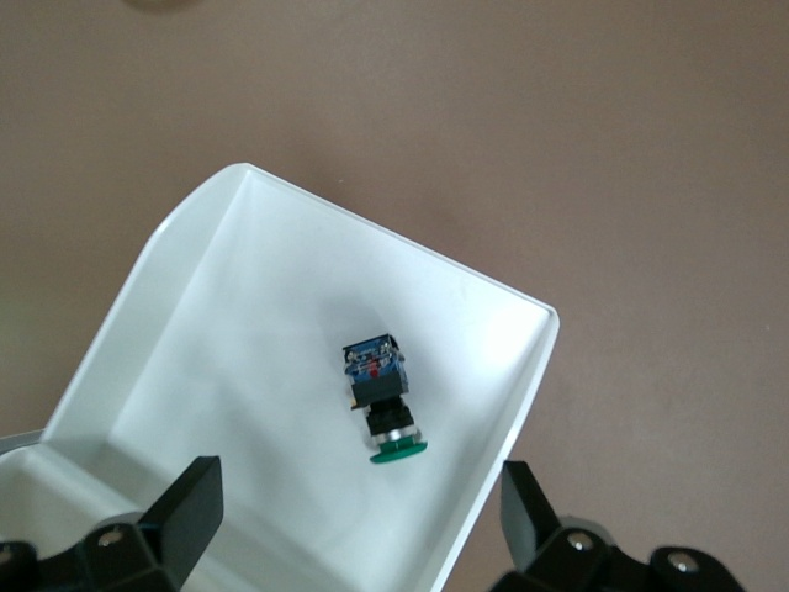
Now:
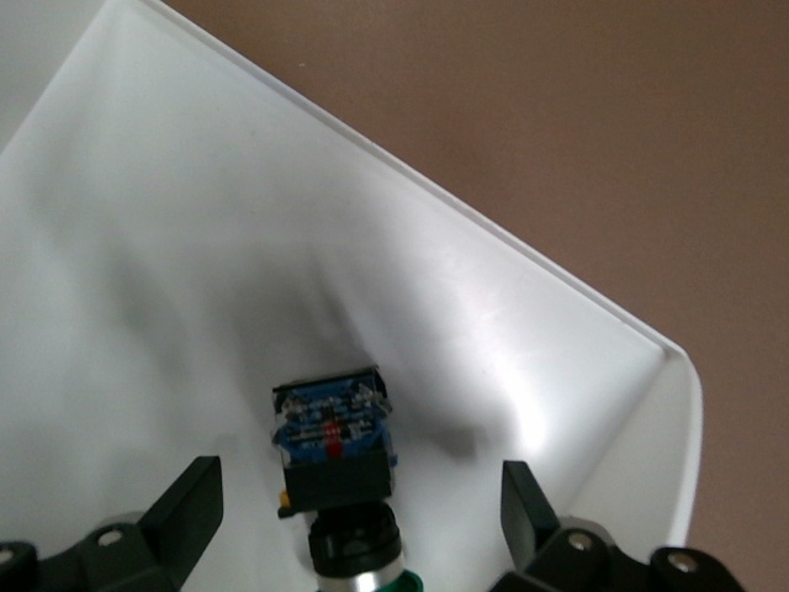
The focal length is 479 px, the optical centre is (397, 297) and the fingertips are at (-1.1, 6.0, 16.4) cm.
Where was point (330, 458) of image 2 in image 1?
[372, 377]
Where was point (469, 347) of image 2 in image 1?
[441, 323]
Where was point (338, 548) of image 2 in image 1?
[380, 419]
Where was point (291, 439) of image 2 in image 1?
[353, 371]
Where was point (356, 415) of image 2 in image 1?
[382, 355]
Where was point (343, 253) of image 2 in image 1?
[369, 283]
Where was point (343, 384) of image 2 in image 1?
[375, 341]
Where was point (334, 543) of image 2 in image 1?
[378, 417]
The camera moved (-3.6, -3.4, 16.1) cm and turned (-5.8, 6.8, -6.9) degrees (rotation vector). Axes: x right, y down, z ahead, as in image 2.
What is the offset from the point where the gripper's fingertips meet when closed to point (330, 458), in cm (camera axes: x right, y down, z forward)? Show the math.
In image 1: (372, 377)
Lens distortion: small
Without the rotation = (372, 377) rotated by (5.8, -6.8, 6.9) degrees = (308, 322)
Parallax in y = 322 - 458 = -136 px
Pixels from centre = 322 - 297 = 25 px
Depth = (focal length * move down - pixels from centre * move ahead) / parallax = (479 * (-3.4) - 25 * 16.1) / (-136) = (-1628.6 - 402.5) / (-136) = -2031.1 / (-136) = 14.9 cm
Right of the camera = (x - centre x) * depth / focal length = (330 - 397) * 14.9 / 479 = -2.1 cm
Down from the camera = (y - centre y) * depth / focal length = (458 - 297) * 14.9 / 479 = 5.0 cm
Offset = (right, down, depth) - fingertips = (-2.1, 5.0, 14.9) - (-1.1, 6.0, 16.4) = (-1.0, -1.0, -1.5) cm
Would closing now pinch that exact spot? maybe
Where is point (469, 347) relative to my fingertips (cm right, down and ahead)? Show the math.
In image 1: (441, 323)
Lens distortion: small
Without the rotation = (441, 323) rotated by (5.8, -6.8, 6.9) degrees = (384, 276)
Parallax in x = 384 - 469 = -85 px
Pixels from centre = 384 - 397 = -13 px
Depth = (focal length * move right - pixels from centre * move ahead) / parallax = (479 * (-3.6) - (-13) * 16.1) / (-85) = (-1724.4 - (-209.3)) / (-85) = -1515.1 / (-85) = 17.8 cm
Right of the camera = (x - centre x) * depth / focal length = (469 - 397) * 17.8 / 479 = 2.7 cm
Down from the camera = (y - centre y) * depth / focal length = (347 - 297) * 17.8 / 479 = 1.9 cm
Offset = (right, down, depth) - fingertips = (2.7, 1.9, 17.8) - (-1.1, 6.0, 16.4) = (3.8, -4.1, 1.4) cm
Would closing now pinch that exact spot? no
